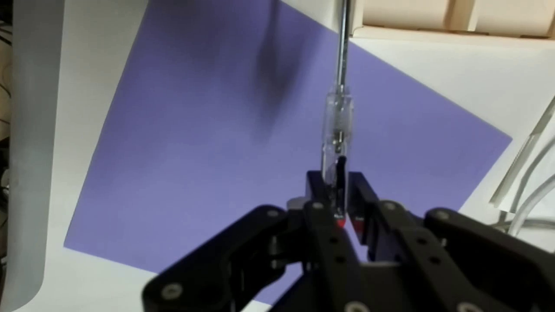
**Would you say the spot at (243, 174) or the spot at (310, 232) is farther from the camera?**
spot at (243, 174)

**How far away does the spot at (505, 218) sit from the point where this was shot, in inches? Leave out the unit.**
13.3

**Compared with the spot at (220, 195), is the spot at (478, 216) farther from the camera?**
yes

**Report the depth value at the spot at (276, 181). Give it in inches. Leave out the unit.**
11.1

**Could you check if the spot at (435, 95) is closer to the camera than 4in?**
no

**Compute the norm of the vector from the spot at (435, 95) to the spot at (505, 218). Give it in inches. Leave out the unit.**
6.7

**From the spot at (276, 181), how far is the spot at (478, 216), in inches? Leave out the unit.**
8.7

**If I drew a straight line from the spot at (243, 174) to the spot at (220, 195), how long would it be, in inches? Leave out the unit.**
1.1

